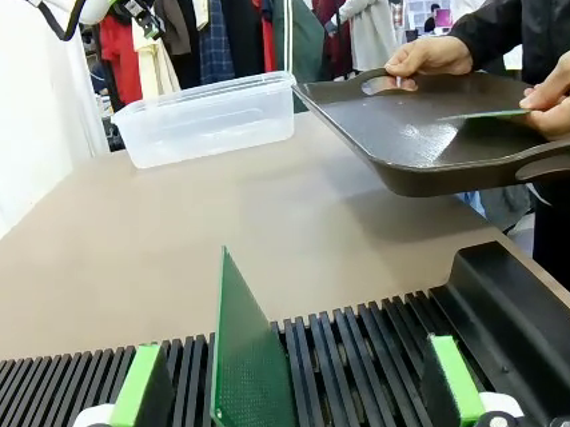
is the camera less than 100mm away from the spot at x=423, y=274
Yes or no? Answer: No.
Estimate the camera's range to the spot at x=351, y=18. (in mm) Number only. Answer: 3044
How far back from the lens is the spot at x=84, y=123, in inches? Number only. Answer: 82.0
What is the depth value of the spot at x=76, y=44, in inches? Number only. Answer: 80.1
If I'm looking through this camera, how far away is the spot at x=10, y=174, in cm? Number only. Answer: 185.0
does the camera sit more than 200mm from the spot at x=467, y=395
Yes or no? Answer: No.
